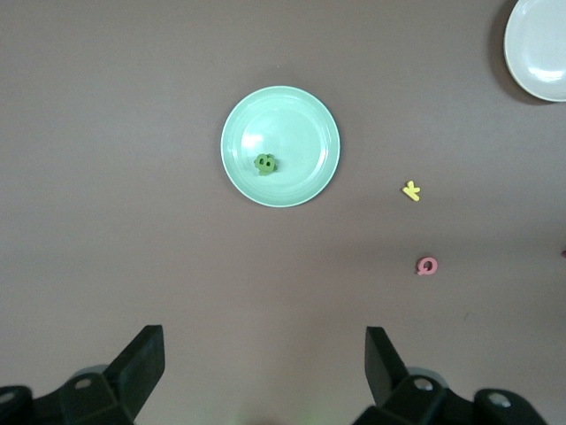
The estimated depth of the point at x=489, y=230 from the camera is 24 inches.
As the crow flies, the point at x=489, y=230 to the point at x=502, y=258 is 2 inches.
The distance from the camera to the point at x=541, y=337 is 26 inches.
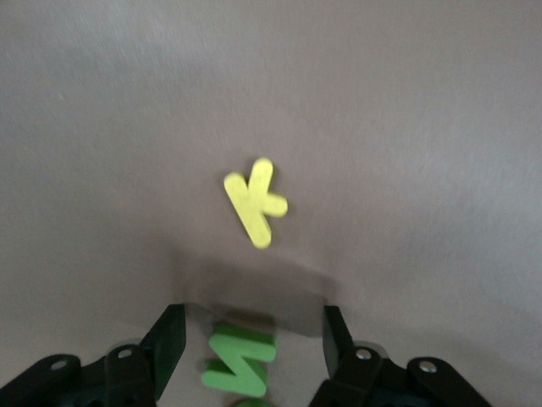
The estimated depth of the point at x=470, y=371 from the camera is 6 inches.
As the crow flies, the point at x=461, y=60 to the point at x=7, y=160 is 8 inches.
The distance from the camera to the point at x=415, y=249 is 6 inches.
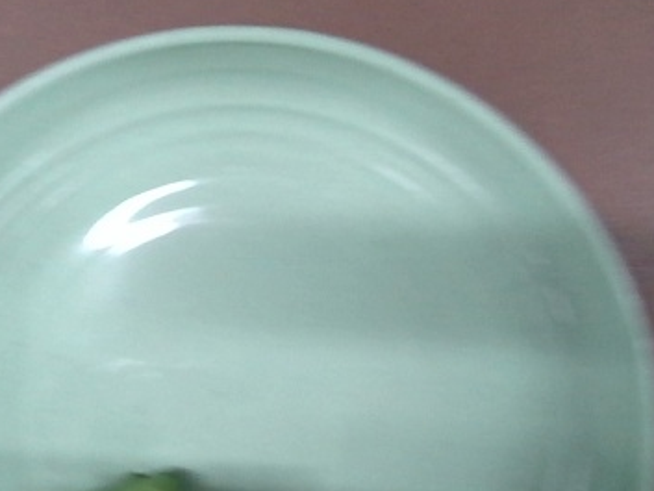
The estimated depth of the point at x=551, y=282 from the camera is 7 inches.
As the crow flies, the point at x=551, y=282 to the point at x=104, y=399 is 5 inches.
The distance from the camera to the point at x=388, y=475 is 7 inches.
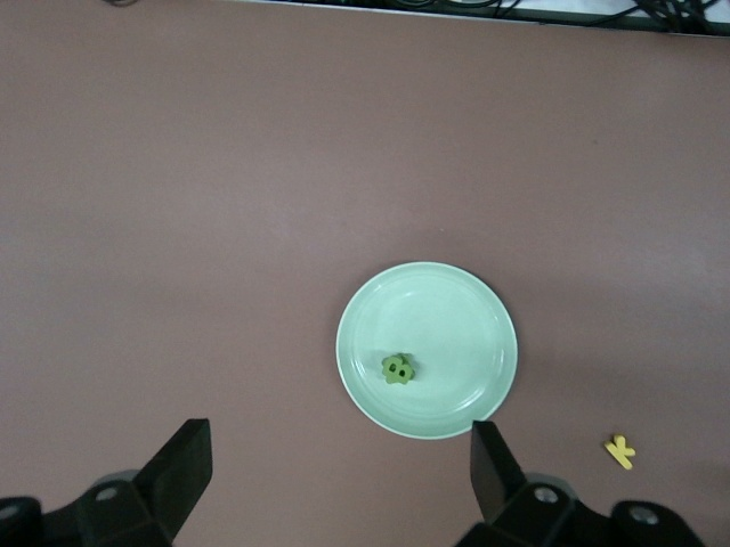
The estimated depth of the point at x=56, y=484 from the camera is 24 inches.
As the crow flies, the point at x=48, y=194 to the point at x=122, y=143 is 5 inches.
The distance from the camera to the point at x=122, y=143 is 22 inches.
